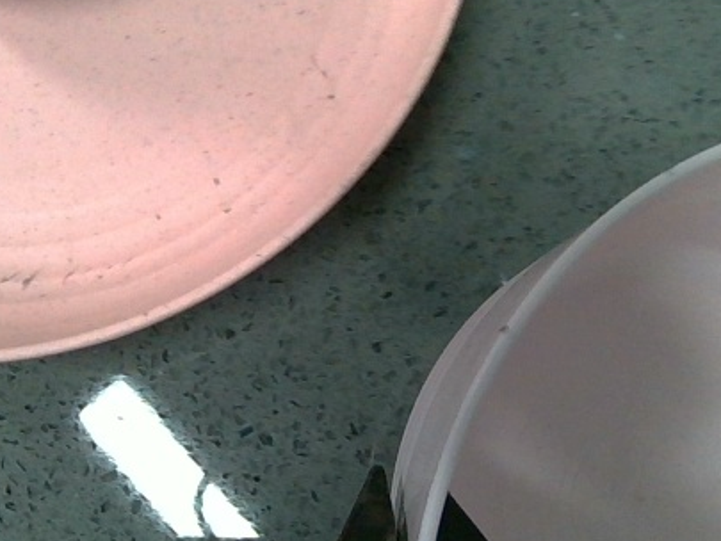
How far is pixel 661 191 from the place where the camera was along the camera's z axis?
0.09 metres

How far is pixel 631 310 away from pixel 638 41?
90mm

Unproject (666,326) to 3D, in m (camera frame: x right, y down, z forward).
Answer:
(0.058, 0.011, 0.137)

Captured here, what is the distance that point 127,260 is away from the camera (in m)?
0.17

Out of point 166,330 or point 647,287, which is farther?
point 166,330

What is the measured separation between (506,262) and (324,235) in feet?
0.15

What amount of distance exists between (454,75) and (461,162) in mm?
24

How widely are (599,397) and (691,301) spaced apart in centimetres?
2.5

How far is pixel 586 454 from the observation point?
13.7cm

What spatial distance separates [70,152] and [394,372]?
0.320 ft

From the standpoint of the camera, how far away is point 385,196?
0.18 m

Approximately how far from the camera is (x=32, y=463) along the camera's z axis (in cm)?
16.5

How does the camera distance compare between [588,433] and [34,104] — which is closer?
[588,433]

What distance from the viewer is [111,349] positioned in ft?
0.56

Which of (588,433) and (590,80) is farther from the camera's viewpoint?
(590,80)

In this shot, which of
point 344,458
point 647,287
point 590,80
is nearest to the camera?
point 647,287

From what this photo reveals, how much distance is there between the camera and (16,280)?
16.5 cm

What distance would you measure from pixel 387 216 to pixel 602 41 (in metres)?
0.07

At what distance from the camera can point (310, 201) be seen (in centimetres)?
15.1

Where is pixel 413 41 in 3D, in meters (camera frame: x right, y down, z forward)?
(0.012, -0.051, 0.163)

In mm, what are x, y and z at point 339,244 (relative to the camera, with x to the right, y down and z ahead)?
(-6, -6, 179)

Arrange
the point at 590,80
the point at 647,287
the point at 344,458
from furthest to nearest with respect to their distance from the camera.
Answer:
the point at 590,80, the point at 344,458, the point at 647,287

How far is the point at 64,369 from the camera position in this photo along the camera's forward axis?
0.17 metres
